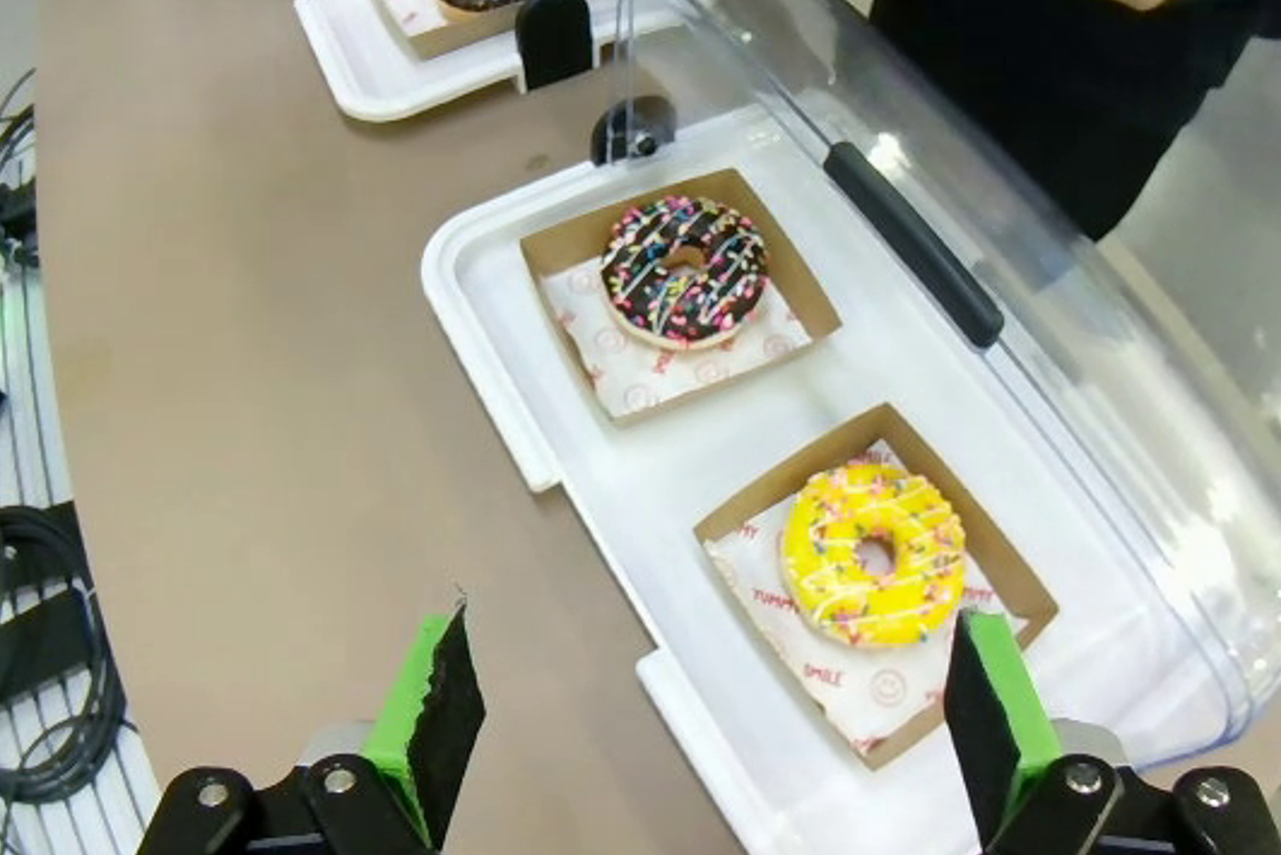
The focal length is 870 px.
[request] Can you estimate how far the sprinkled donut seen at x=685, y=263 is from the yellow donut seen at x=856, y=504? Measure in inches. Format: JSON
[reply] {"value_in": 6.4}
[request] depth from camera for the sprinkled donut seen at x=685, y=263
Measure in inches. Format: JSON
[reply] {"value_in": 18.9}
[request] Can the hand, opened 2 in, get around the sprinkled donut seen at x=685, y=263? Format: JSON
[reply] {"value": false}
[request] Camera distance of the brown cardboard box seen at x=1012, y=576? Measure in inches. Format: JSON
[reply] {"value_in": 16.4}
